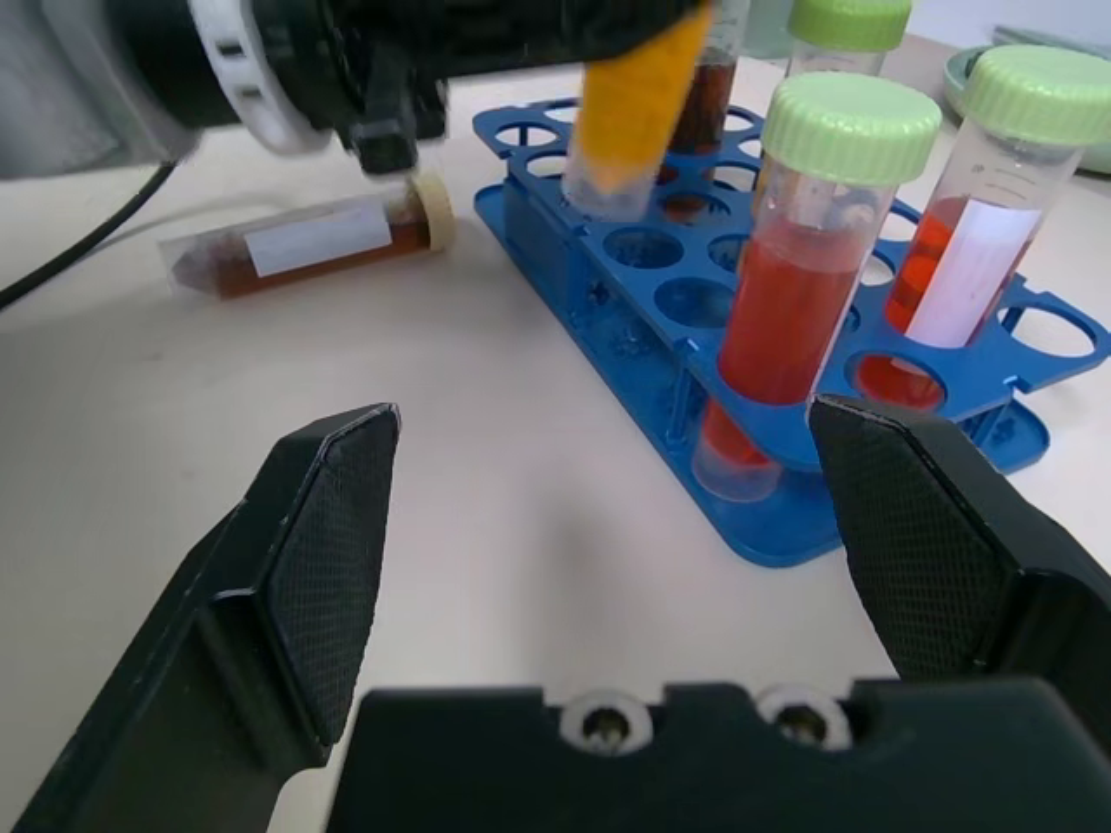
the test tube at pixel (x=1035, y=99) ↔ the green cap at pixel (x=846, y=129) distance - 2.3 inches
required jaw opening for the green cap at pixel (x=846, y=129) - 1.3 inches
nearer of the test tube at pixel (x=1035, y=99) and the green cap at pixel (x=846, y=129) - The green cap
